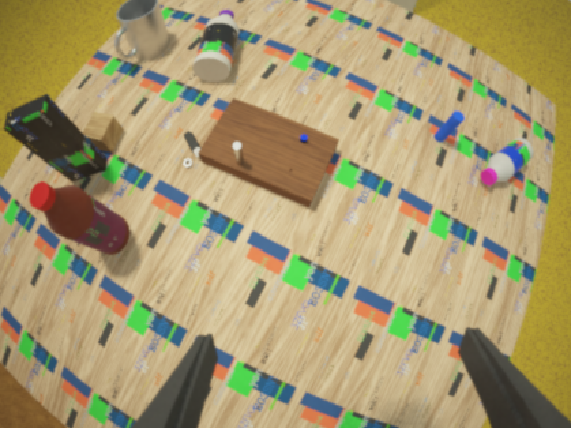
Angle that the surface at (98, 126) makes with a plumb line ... 89°
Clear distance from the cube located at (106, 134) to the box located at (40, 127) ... 10 mm
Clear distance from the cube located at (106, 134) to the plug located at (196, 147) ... 122 mm
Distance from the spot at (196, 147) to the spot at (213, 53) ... 161 mm
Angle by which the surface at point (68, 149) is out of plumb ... 0°
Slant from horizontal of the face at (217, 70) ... 90°
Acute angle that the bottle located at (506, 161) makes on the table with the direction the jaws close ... 33°
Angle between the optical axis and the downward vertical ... 16°
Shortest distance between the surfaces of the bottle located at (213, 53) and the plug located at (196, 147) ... 110 mm
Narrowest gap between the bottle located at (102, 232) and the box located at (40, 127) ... 80 mm
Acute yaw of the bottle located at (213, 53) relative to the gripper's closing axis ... 88°
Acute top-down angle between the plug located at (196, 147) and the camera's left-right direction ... 57°
